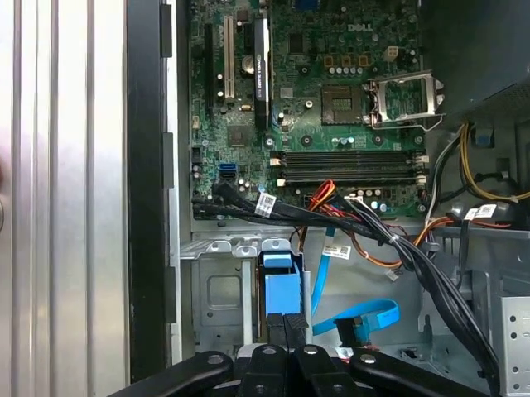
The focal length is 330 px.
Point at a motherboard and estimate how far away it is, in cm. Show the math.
Location: (287, 70)
Edge pixels: (190, 109), (425, 109)
Size in pixels = 425 - 190 = 235 px
Real size ≈ 23.7 cm
Distance from the camera = focal length · real size / size in pixels = 330 · 23.7 / 235 = 33.3 cm
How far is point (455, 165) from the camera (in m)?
0.349
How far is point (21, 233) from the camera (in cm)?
35.0
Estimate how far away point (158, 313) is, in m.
0.178
